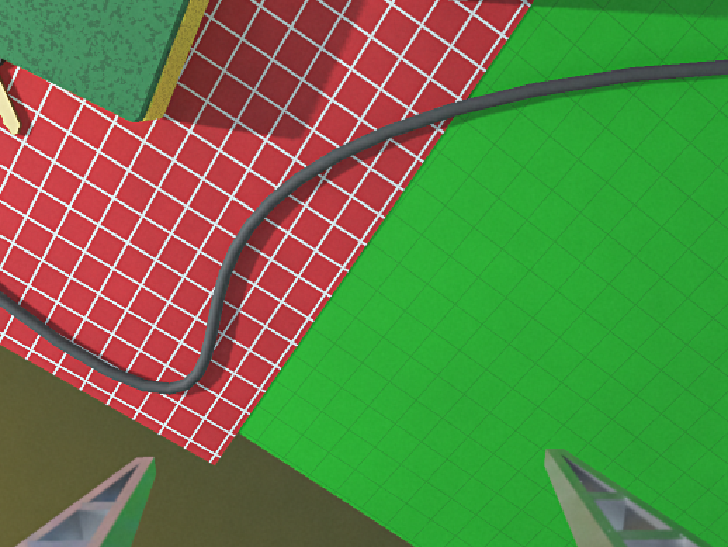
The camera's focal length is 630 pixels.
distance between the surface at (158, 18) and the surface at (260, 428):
19.7 cm
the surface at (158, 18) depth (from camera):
23.3 cm
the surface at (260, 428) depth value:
32.1 cm
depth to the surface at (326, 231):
29.1 cm
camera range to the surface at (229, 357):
30.8 cm
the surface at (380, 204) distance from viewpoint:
28.8 cm
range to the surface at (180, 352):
30.7 cm
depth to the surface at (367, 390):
31.5 cm
